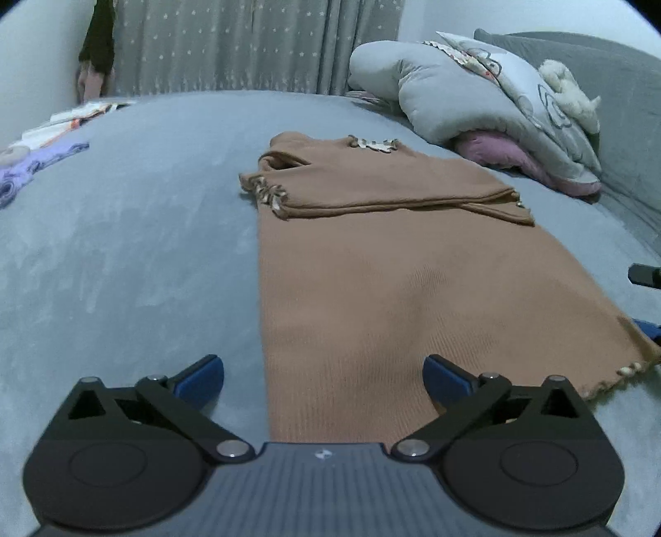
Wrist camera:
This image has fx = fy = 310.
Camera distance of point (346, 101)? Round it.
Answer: 1.13 metres
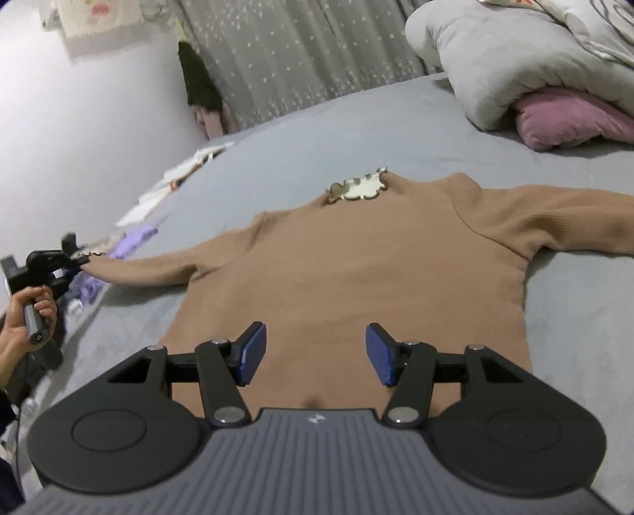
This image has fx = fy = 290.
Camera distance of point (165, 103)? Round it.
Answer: 2.03 metres
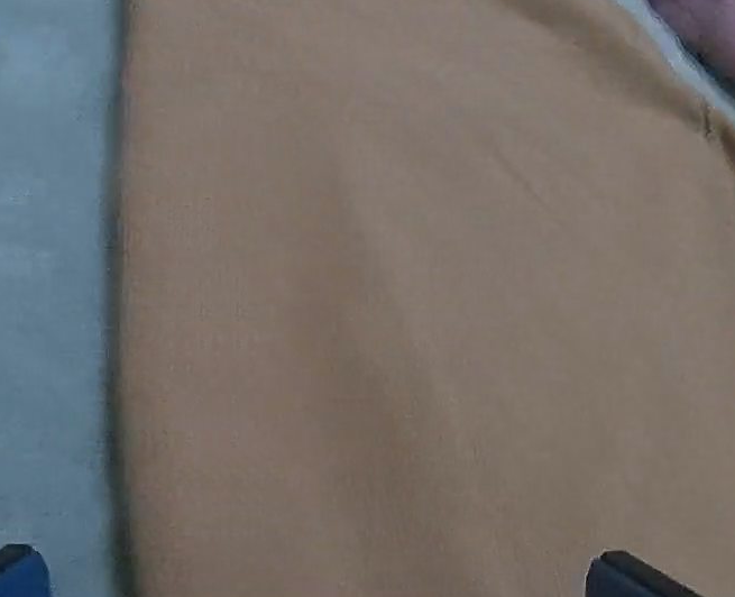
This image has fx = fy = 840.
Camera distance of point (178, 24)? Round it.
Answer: 0.21 metres
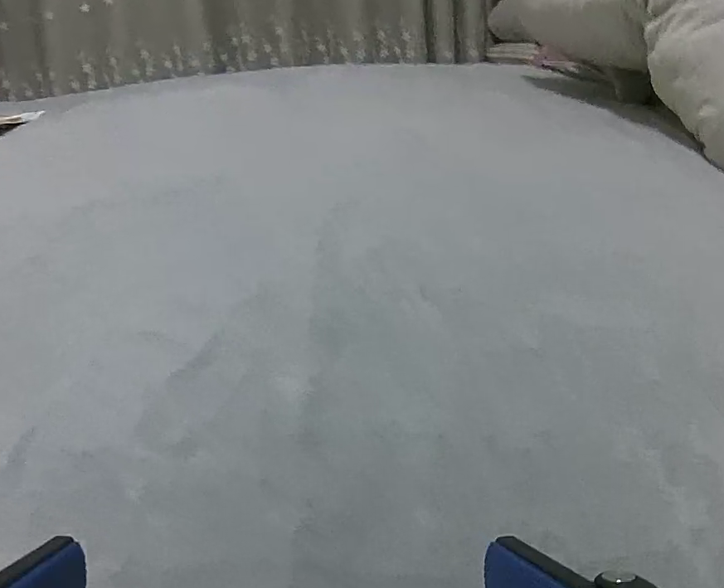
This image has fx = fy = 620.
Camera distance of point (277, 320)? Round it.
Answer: 0.29 metres
